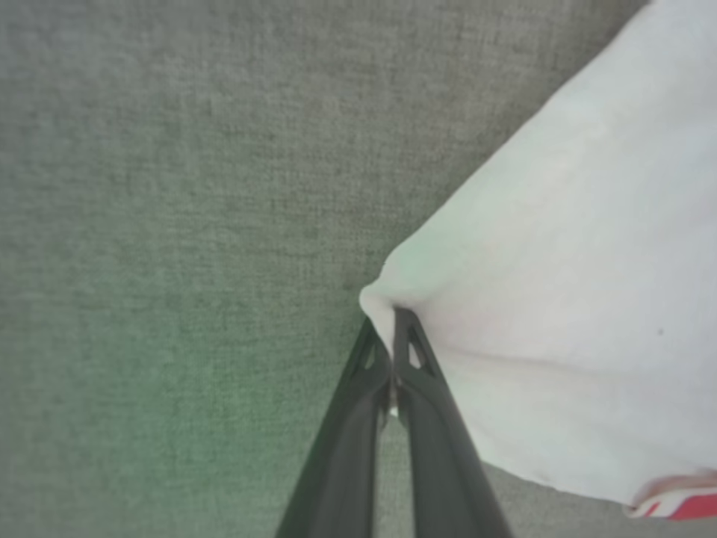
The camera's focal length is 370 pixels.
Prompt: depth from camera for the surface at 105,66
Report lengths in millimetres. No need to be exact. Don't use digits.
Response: seventy-five millimetres

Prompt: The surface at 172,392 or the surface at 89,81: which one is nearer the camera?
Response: the surface at 89,81

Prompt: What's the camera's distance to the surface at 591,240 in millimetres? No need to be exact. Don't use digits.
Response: ninety-three millimetres

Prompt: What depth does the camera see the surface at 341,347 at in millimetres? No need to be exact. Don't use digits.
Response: ninety-four millimetres

